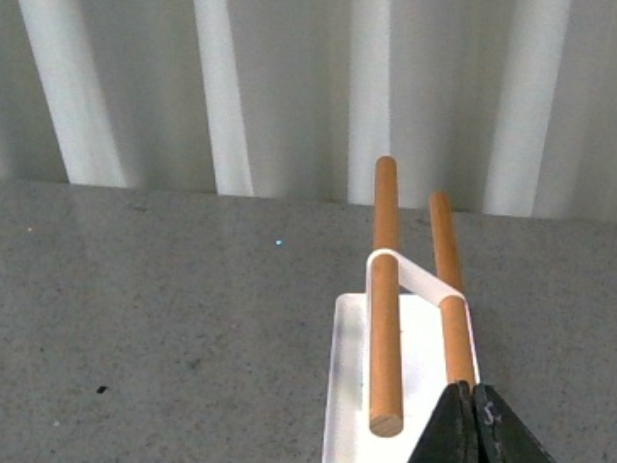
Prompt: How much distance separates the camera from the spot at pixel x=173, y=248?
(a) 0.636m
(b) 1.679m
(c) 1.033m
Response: a

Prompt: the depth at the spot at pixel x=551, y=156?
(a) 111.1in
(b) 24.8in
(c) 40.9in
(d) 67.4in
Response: b

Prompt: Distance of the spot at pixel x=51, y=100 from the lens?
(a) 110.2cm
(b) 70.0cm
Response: b

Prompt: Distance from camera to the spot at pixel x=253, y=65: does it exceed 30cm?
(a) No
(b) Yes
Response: b

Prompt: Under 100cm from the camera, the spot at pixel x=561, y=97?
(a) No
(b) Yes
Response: b

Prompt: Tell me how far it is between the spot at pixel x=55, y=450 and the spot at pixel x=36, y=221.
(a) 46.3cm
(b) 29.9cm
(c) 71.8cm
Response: b

